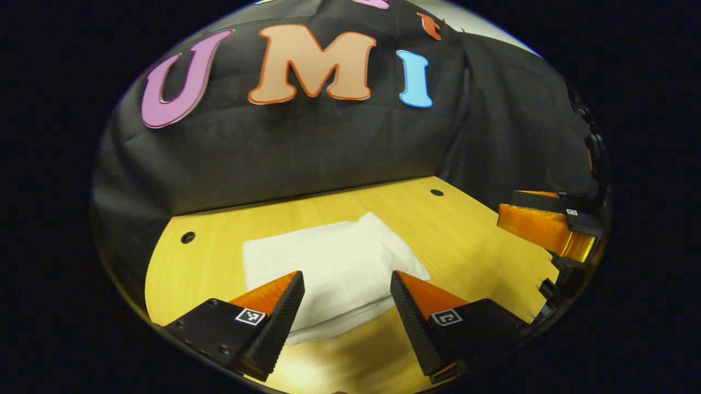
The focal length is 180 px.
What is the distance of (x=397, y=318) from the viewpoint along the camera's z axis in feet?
0.55

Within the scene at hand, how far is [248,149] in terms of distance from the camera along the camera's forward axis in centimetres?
29.9

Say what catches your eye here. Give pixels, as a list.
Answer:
- white cloth trousers (334,268)
- yellow wooden tabletop (471,235)

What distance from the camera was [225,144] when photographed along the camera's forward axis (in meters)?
0.27

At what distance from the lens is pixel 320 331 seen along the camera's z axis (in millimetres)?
144
